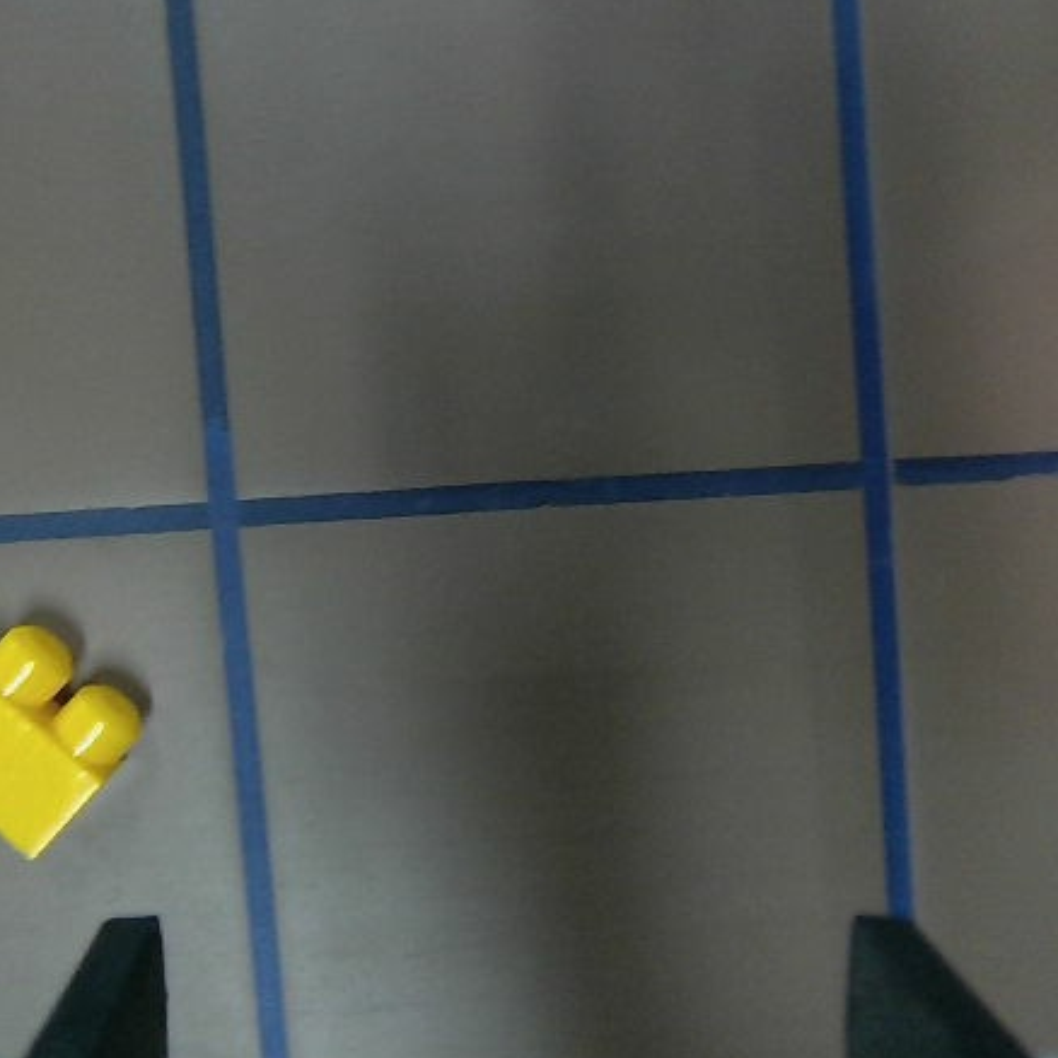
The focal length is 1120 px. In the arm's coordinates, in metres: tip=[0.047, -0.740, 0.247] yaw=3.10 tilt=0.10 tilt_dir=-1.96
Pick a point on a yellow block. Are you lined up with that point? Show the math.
Yellow block: at (20, 757)
Going straight down, the gripper lands at: (442, 679)
Error right in the picture ≈ -0.144 m
Error up in the picture ≈ -0.018 m
Picture right, in the arm's axes = (cos(yaw), sin(yaw)) = (cos(3.10), sin(3.10)) = (-0.999, 0.042)
Picture up, in the arm's axes = (-sin(yaw), cos(yaw)) = (-0.042, -0.999)
Move = error right × picture right + error up × picture up = -0.144 × (-0.999, 0.042) + (-0.018) × (-0.042, -0.999) = (0.145, 0.012) m
New position = tip + move = (0.047, -0.740) + (0.145, 0.012) = (0.192, -0.728) m
Length of the move = √(0.145² + 0.012²) = 0.145 m
Lined up (within 0.02 m)? 0.145 ≥ 0.02, so no
